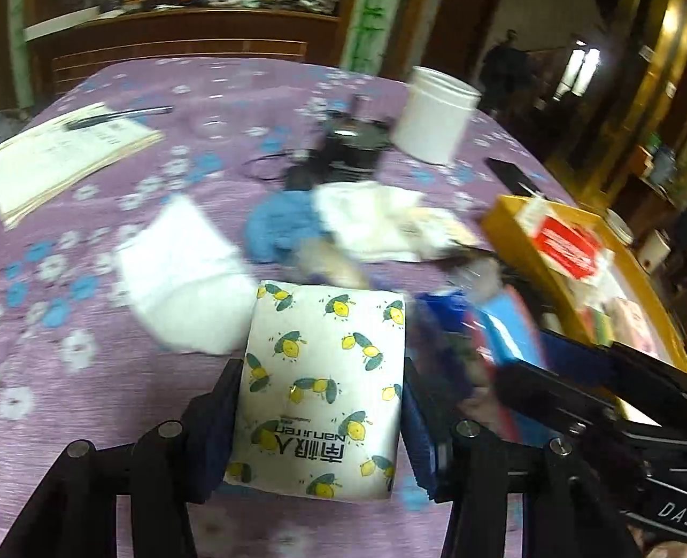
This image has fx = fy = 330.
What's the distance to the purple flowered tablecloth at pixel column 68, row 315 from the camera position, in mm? around 149 mm
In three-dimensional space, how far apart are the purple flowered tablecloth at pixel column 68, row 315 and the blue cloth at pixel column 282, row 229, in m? around 0.150 m
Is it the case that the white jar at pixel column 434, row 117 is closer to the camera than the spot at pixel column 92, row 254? no
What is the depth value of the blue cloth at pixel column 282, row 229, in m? around 0.204 m
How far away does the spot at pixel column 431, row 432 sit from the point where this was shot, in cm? around 7.4 cm
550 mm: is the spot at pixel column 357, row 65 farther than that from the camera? yes
